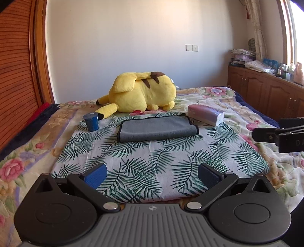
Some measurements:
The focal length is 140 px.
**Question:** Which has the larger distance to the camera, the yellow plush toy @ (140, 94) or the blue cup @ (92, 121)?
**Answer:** yellow plush toy

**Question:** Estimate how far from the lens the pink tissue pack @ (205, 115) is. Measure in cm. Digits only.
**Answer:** 56.5

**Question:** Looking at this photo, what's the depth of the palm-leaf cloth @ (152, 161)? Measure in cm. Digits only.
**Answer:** 38.6

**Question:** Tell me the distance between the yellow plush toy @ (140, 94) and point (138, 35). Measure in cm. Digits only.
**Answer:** 115.0

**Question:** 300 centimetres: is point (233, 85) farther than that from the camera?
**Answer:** No.

